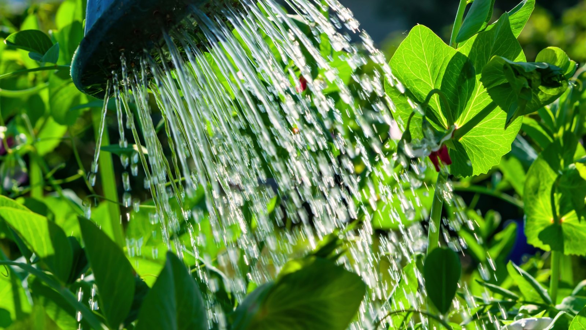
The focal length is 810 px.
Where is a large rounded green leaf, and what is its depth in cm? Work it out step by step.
Position in the image: (458, 90)
Edge pixels: (422, 26), (490, 168)
Size in the image = sqrt((490 - 422)^2 + (168 - 26)^2) = 157 px
Real size: about 9.0 cm
Distance = focal length * real size / size in the image = 810 * 9.0 / 157 = 46.4 cm
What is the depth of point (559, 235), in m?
0.555
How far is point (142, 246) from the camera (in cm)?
57.1
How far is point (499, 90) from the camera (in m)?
0.420
